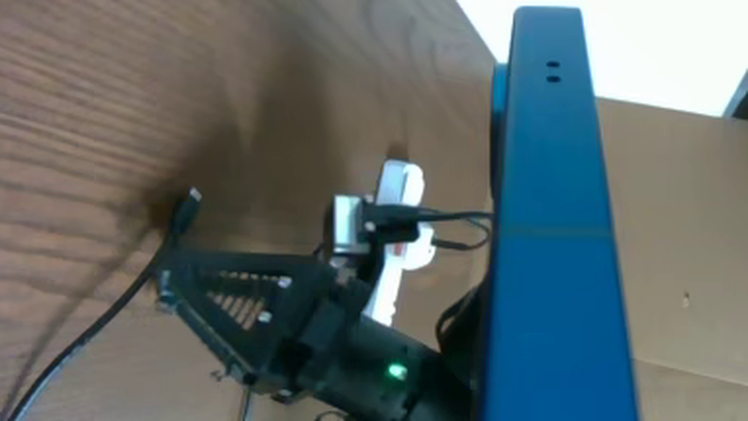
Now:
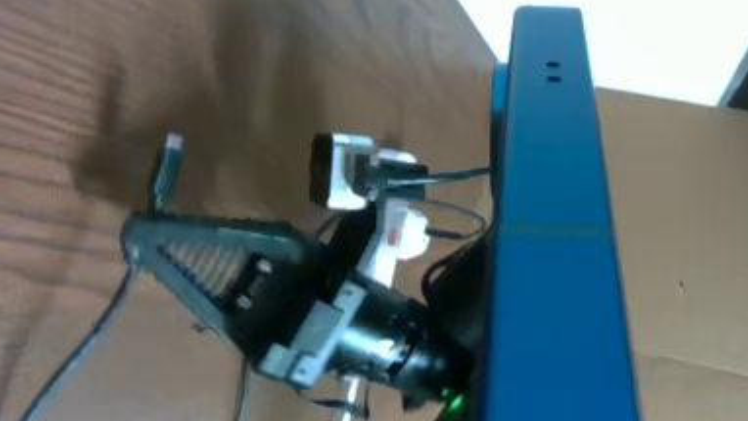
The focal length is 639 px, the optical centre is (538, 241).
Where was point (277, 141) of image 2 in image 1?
[284, 153]
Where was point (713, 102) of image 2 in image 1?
[718, 113]
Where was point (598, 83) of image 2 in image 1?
[600, 91]
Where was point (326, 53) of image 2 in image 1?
[333, 66]
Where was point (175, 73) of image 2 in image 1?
[185, 86]
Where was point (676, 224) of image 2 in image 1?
[681, 234]
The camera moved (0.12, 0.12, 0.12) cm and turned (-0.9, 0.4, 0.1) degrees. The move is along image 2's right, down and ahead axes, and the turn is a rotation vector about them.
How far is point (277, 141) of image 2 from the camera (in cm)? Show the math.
In image 1: (284, 153)
Lens distortion: small
Without the rotation = (284, 153) rotated by (0.9, -0.4, -0.1) degrees = (278, 143)
Parallax in y = 143 − 141 = 2 px, too small to triangulate
Estimated depth ≈ 47.3 cm
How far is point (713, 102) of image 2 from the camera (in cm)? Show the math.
In image 1: (718, 113)
Lens distortion: small
Without the rotation = (718, 113) rotated by (0.9, -0.4, -0.1) degrees = (714, 102)
Parallax in x = 714 − 713 = 1 px, too small to triangulate
Estimated depth ≈ 98.4 cm
